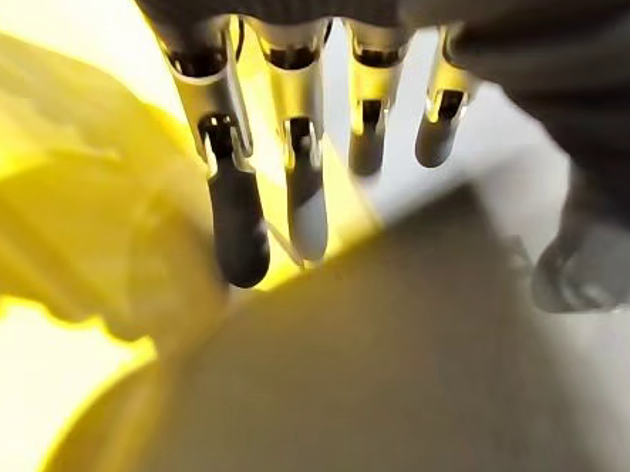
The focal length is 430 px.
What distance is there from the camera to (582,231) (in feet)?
0.268

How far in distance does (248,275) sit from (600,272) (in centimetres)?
9.1

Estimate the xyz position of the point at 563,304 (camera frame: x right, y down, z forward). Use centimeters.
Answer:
(7.0, 1.9, 11.3)

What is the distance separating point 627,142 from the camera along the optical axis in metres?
0.065

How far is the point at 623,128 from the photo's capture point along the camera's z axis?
63mm

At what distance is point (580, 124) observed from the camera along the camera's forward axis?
68 millimetres

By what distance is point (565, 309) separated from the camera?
113mm

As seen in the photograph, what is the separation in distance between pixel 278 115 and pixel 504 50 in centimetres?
8.2

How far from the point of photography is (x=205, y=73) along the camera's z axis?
0.344 ft

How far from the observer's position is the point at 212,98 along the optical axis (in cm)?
11.1

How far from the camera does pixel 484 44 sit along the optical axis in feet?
0.198

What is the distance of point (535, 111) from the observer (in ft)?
0.239

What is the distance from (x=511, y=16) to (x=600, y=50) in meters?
0.013

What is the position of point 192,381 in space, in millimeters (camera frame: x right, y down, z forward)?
(-60, 73, 216)

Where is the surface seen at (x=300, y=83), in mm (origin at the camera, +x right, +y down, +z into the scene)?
(-3, -39, 116)

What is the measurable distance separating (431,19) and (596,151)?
0.036 meters

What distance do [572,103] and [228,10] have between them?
0.056 m
